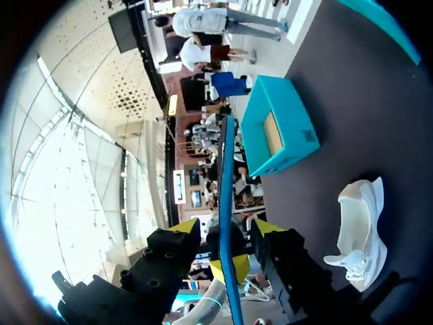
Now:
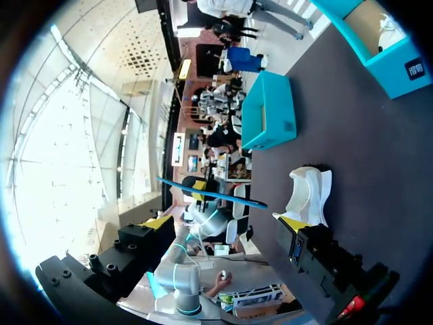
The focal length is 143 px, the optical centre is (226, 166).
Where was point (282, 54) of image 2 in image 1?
[266, 69]
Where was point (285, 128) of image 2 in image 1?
[306, 139]
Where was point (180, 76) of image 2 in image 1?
[170, 113]
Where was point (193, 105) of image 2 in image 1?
[187, 140]
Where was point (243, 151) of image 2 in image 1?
[247, 178]
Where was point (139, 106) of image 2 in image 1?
[134, 148]
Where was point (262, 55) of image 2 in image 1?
[245, 76]
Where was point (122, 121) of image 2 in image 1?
[119, 164]
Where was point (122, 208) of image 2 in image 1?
[130, 250]
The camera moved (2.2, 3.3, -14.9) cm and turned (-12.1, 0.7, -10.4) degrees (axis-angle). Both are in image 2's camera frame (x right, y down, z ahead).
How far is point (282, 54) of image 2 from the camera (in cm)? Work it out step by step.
Match in image 1: (266, 69)
Lens distortion: too large to triangulate
Depth by eye: about 176.4 cm
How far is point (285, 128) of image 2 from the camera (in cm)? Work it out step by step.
Match in image 1: (306, 139)
Lens distortion: too large to triangulate
Depth by eye: about 50.1 cm
